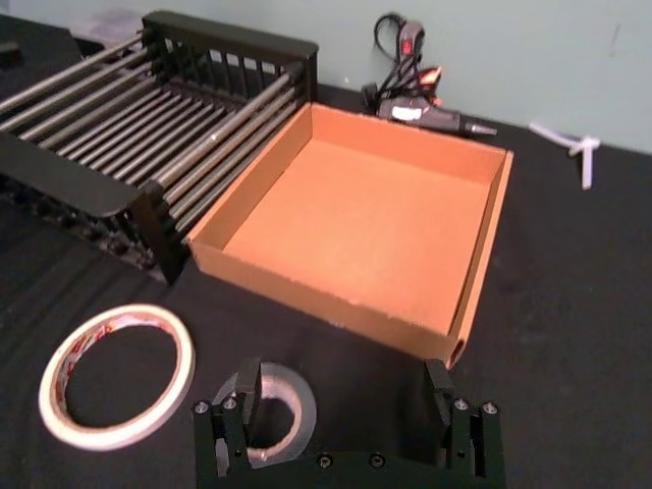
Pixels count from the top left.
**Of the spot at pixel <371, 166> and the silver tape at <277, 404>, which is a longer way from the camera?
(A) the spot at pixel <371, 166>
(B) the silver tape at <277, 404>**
A

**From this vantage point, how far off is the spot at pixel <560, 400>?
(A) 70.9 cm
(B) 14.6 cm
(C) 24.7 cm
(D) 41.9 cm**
C

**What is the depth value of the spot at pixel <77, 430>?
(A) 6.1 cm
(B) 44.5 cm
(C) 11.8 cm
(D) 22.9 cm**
D

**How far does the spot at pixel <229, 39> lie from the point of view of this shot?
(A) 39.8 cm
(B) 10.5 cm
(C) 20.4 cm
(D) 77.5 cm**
A

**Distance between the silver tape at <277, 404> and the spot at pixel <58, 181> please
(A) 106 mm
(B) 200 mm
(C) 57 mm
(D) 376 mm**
B

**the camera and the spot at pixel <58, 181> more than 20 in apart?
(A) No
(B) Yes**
A

